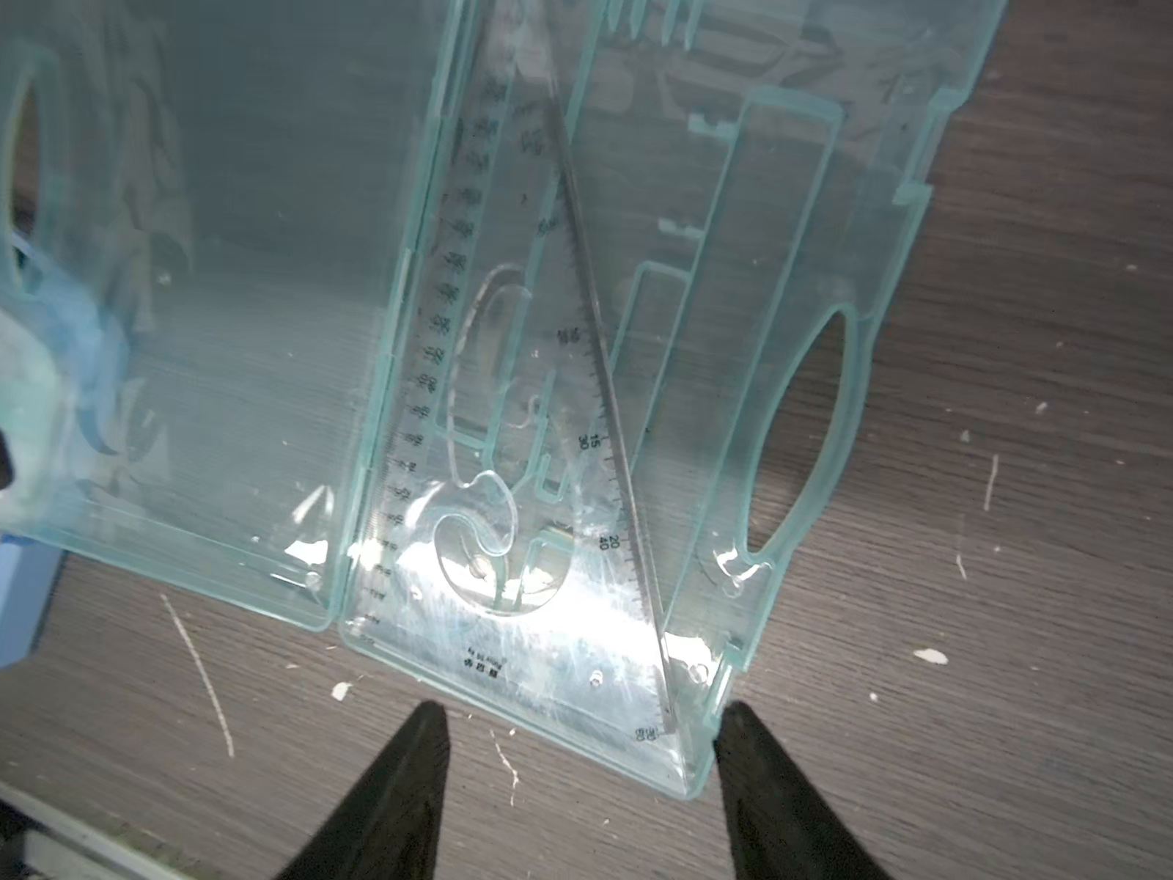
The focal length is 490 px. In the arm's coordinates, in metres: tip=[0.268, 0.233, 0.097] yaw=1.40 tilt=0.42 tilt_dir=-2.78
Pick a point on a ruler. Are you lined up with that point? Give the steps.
Ruler: pixel (501, 594)
Spot straight below the gripper: (652, 572)
Offset right in the image ~ -0.056 m
Offset up in the image ~ -0.013 m
Image right, in the arm's axes = (cos(yaw), sin(yaw)) = (cos(1.40), sin(1.40)) = (0.170, 0.985)
Image up, in the arm's axes = (-sin(yaw), cos(yaw)) = (-0.985, 0.170)
Move = offset right * image right + offset up * image up = -0.056 * (0.170, 0.985) + (-0.013) * (-0.985, 0.170) = (0.003, -0.057) m
New position = tip + move = (0.268, 0.233) + (0.003, -0.057) = (0.271, 0.176) m
Distance to move = sqrt(0.003**2 + (-0.057)**2) = 0.057 m
Lined up (within 0.02 m)? 0.057 >= 0.02, so no
